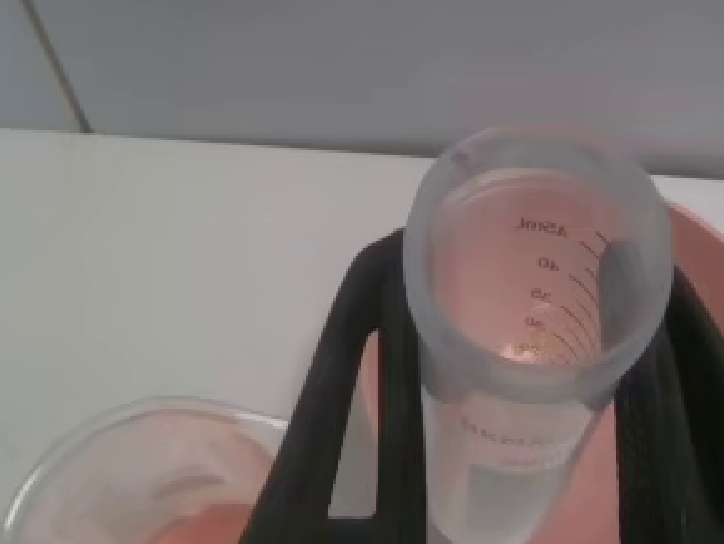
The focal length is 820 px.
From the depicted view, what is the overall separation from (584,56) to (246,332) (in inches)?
7.28

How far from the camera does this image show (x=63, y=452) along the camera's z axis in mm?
219

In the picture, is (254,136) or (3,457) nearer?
(3,457)

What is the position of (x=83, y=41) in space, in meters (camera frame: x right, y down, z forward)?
(-0.115, -0.096, 0.357)

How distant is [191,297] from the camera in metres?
0.362

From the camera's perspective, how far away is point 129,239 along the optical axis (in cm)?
37.8

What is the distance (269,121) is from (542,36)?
133mm

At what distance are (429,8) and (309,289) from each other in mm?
129

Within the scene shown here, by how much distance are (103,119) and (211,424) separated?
218 mm

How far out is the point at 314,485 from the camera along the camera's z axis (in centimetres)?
8.3

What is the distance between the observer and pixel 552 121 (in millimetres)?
374

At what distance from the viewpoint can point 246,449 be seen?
0.808 ft

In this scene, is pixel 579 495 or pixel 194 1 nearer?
pixel 579 495

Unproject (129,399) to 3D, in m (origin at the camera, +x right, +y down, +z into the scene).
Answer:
(-0.093, 0.052, 0.338)

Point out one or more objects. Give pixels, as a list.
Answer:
- clear tube (532, 319)

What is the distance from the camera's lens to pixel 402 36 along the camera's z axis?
338 millimetres

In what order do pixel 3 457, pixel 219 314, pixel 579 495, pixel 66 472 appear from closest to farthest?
pixel 66 472 → pixel 579 495 → pixel 3 457 → pixel 219 314

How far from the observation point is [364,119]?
0.384m
